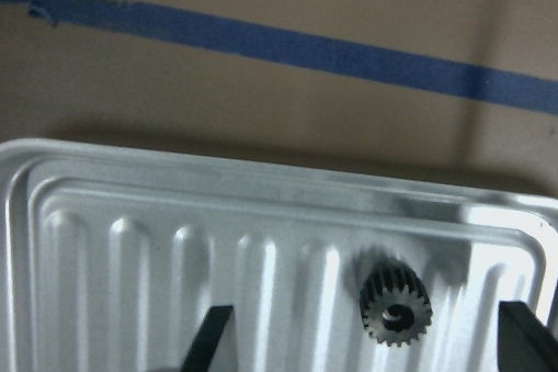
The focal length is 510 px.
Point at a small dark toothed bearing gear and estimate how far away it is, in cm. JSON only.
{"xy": [394, 300], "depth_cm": 15.4}
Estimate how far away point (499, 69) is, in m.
0.154
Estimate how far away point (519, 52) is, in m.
0.152
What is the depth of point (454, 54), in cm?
15.3
